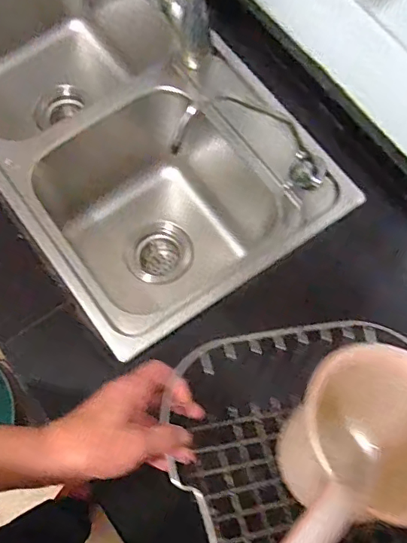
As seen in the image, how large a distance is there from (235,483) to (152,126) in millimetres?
535

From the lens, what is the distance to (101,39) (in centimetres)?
108.7

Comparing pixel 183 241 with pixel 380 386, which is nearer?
pixel 380 386

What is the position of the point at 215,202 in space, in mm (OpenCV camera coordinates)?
(19, -115, 926)

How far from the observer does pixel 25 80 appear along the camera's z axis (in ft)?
3.459

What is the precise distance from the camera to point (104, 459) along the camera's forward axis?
13.28 inches

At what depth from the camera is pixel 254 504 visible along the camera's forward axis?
474 mm

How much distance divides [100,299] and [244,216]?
38.0cm

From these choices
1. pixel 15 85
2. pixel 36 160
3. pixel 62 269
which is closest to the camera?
pixel 62 269

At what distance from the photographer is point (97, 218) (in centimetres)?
87.7

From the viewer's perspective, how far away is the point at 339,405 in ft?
1.770

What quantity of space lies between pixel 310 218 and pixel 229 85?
0.249 meters

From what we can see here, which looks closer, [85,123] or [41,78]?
[85,123]

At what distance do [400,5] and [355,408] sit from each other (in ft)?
1.393

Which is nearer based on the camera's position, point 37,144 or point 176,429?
point 176,429

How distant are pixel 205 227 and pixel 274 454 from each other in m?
0.534

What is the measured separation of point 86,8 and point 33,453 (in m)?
0.951

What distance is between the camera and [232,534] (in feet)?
1.482

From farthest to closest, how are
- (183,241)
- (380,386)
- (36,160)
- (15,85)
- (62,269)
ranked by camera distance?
(15,85) > (183,241) > (36,160) > (62,269) > (380,386)

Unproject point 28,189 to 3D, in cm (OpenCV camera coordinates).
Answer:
(-23.8, -10.8, 70.5)

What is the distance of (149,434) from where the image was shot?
0.358m

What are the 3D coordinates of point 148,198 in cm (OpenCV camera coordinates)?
(-9.8, -12.3, 92.7)

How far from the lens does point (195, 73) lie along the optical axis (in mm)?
789
